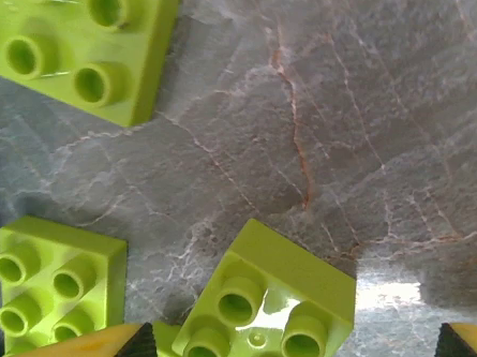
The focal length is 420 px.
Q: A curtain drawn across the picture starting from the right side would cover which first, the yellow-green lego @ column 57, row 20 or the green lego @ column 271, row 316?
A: the green lego
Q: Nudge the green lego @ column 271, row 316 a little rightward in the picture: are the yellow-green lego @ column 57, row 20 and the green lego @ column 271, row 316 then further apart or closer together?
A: further apart
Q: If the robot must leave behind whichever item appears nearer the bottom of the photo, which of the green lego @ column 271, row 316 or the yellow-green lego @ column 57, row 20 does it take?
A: the yellow-green lego
